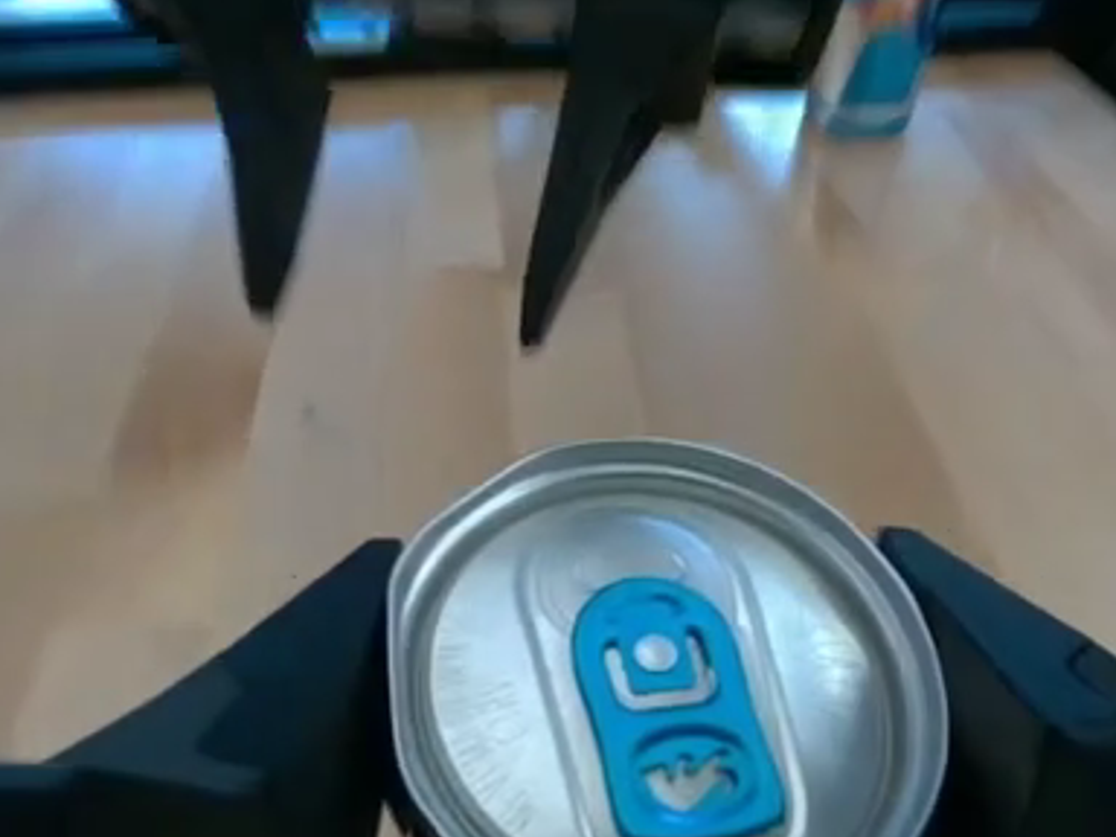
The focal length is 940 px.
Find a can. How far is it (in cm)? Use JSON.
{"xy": [672, 696], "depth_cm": 8.2}
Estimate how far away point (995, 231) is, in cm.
41.0
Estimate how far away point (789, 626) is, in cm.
8.6
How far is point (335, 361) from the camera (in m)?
0.36
